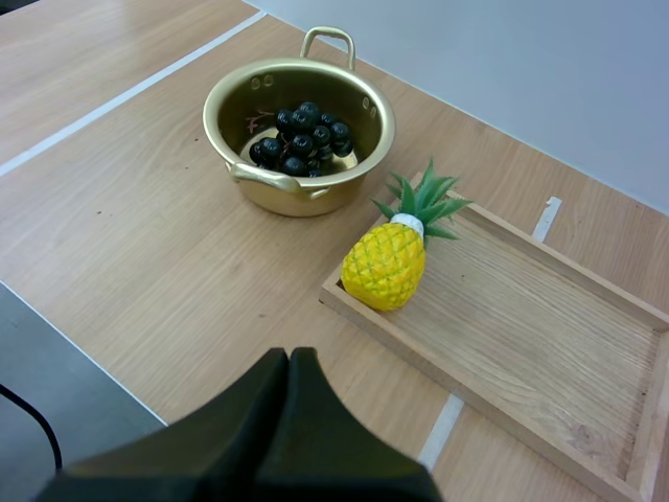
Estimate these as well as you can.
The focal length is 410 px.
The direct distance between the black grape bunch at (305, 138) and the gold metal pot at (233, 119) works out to 80 mm.
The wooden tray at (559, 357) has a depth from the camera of 326 mm.
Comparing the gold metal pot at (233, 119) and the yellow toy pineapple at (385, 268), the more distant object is the gold metal pot.
